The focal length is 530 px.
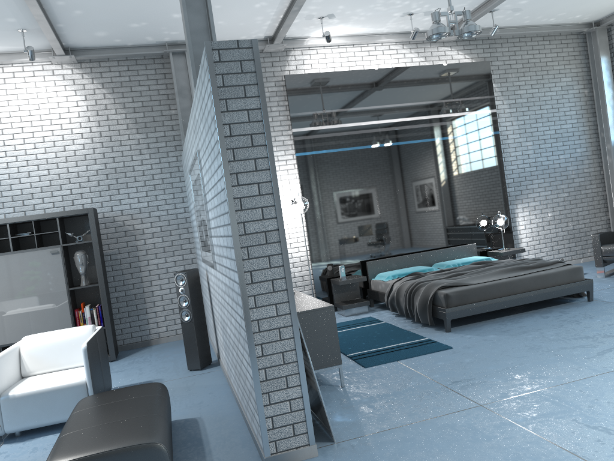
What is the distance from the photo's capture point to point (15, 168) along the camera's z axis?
6.86 metres

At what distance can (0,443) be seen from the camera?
3630mm

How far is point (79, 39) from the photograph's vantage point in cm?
659

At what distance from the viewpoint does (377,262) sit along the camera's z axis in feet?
25.6

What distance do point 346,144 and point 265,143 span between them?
192 inches

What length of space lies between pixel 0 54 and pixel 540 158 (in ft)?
26.7

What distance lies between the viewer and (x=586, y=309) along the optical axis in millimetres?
5813

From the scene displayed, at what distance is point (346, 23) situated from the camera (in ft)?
24.1

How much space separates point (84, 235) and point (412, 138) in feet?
16.0

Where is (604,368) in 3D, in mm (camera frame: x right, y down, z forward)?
(2211, 1024, 3958)

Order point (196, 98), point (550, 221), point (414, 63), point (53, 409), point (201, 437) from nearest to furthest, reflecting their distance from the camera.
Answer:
point (201, 437), point (196, 98), point (53, 409), point (414, 63), point (550, 221)

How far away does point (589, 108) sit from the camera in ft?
30.1

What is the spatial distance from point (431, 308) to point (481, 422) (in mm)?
2613

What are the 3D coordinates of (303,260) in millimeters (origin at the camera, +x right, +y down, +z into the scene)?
(-49, 446, 7831)

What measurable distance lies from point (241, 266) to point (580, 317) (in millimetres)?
4094

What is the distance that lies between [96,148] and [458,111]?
540 centimetres

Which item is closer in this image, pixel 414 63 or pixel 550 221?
pixel 414 63

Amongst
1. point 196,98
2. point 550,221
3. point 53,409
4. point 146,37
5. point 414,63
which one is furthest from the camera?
point 550,221

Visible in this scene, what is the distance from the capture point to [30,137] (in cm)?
691

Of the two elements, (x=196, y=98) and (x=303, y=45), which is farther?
(x=303, y=45)

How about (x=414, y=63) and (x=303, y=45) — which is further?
(x=414, y=63)

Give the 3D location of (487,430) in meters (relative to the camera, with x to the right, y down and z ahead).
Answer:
(1.09, 1.20, 3.20)

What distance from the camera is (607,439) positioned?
289 centimetres
